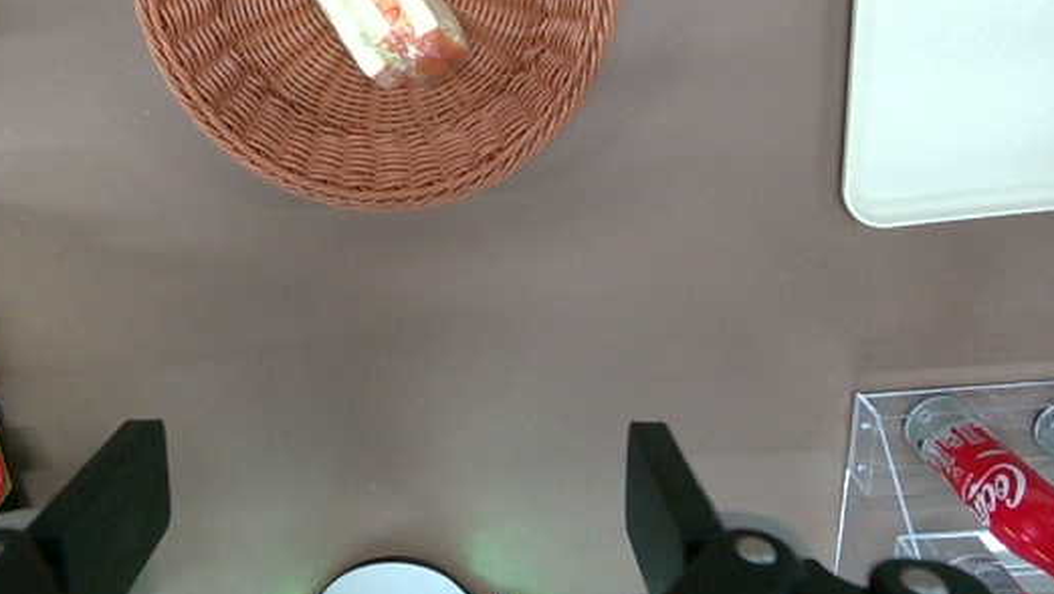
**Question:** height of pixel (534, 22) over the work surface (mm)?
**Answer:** Its height is 16 mm.

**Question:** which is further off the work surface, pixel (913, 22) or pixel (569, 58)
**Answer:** Pixel (569, 58) is higher.

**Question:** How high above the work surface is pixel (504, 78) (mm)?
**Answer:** It's 16 mm up.

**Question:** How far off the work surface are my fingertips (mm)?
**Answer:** I'd estimate 397 mm.

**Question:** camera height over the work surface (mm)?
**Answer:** It's 533 mm up.

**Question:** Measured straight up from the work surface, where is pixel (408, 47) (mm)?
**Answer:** It's 130 mm up.

